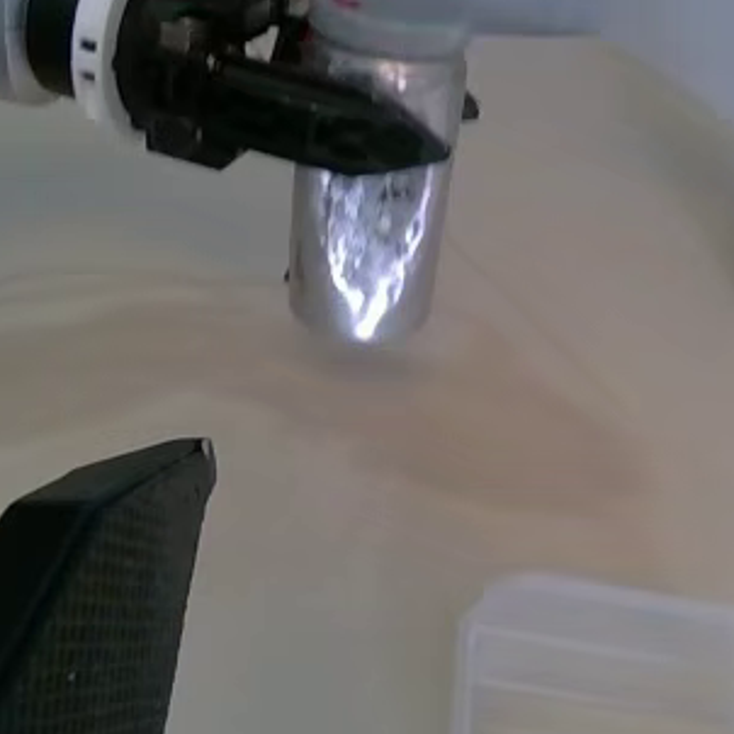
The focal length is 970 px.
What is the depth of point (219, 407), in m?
0.398
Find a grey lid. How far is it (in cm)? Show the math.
Pixel: (399, 20)
Edge pixels: (309, 8), (471, 29)
Size in the image = √((471 - 309)² + (29 - 8)²) = 163 px
Real size ≈ 5.5 cm
Distance = focal length · real size / size in the image = 970 · 5.5 / 163 = 32.7 cm
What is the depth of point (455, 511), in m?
0.380
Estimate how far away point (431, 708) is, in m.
0.304
